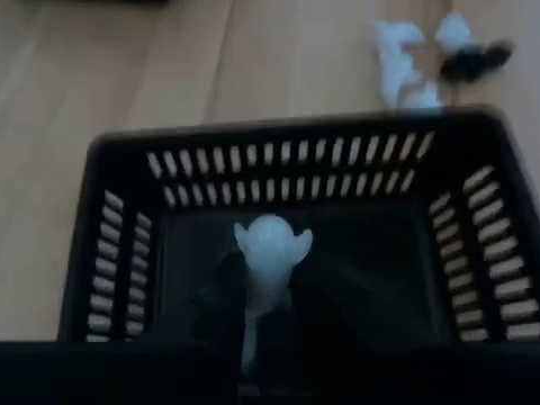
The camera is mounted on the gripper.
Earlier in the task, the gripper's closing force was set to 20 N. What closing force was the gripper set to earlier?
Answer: 20 N
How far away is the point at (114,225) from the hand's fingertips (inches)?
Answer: 2.9 in
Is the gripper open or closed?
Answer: Can't tell; it's too dark
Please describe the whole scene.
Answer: A black basket with slotted sides sits on a light wooden surface, and a white ghost-like figure is in front of or inside it. Beyond the basket are a few small white objects and a black one, all blurry. The image is dim, and the bottom edge is almost completely dark.
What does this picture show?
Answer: It shows a small white ghost-shaped object above a black plastic basket on a wooden surface.
